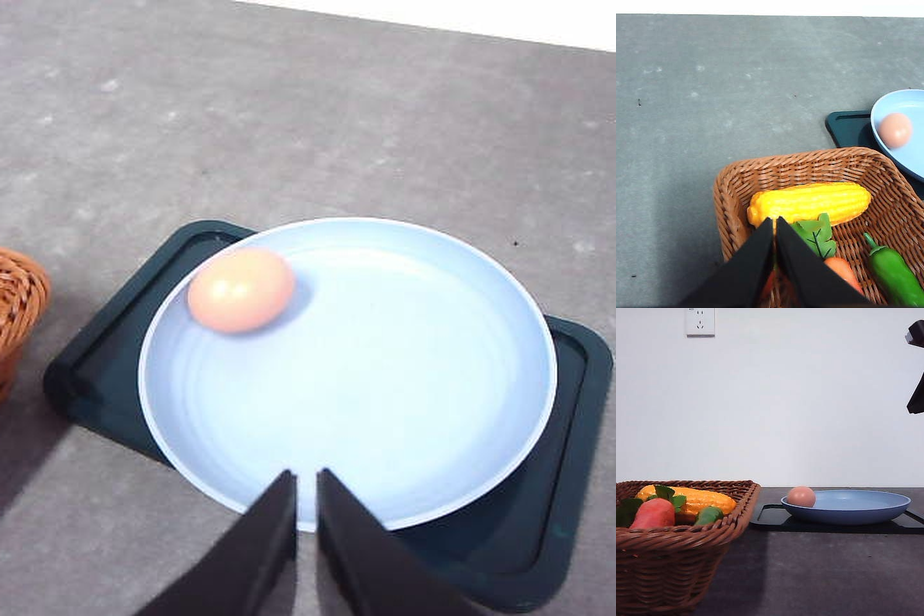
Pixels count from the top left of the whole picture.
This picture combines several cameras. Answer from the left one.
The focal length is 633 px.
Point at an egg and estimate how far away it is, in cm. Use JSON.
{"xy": [241, 289], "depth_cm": 31.7}
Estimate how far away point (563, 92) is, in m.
0.519
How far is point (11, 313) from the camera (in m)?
0.286
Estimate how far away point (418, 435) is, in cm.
30.0
